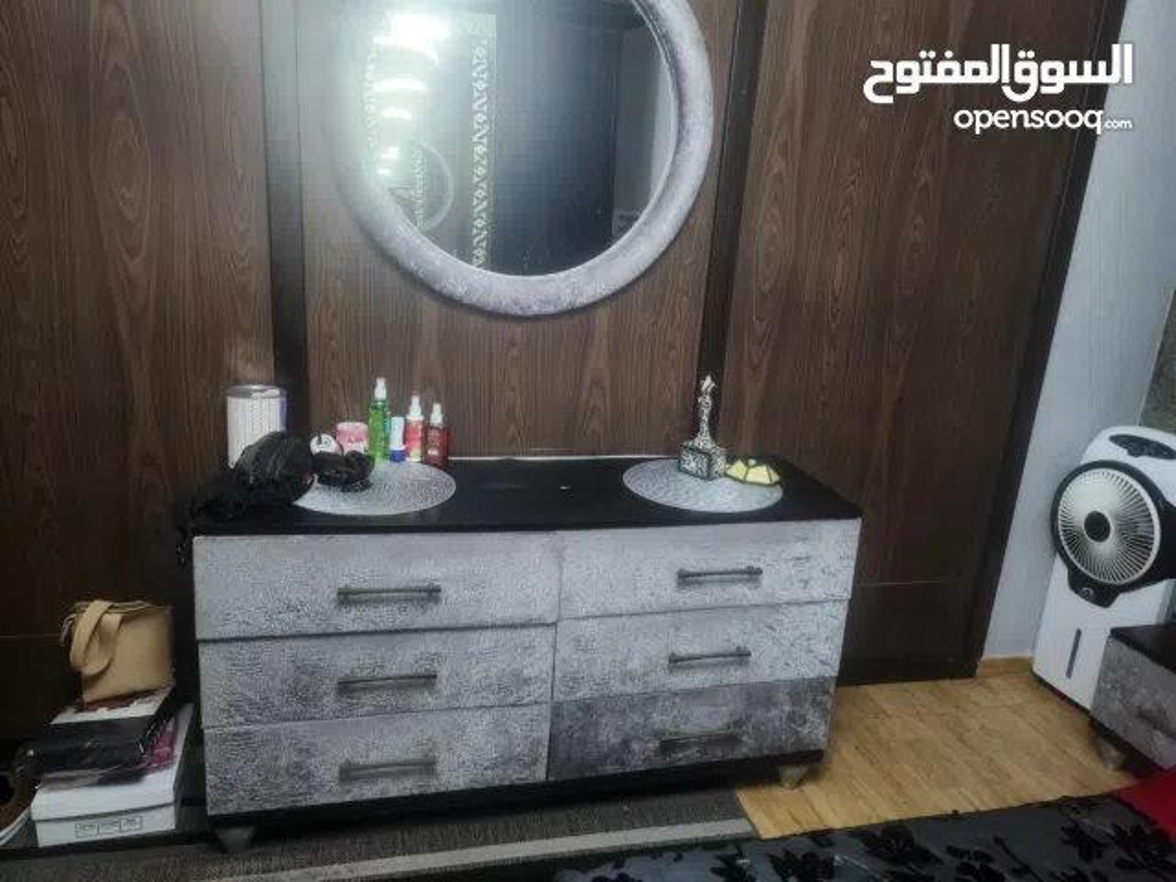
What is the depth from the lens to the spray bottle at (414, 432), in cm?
211.7
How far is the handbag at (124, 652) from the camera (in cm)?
194.4
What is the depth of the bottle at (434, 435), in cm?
207.6
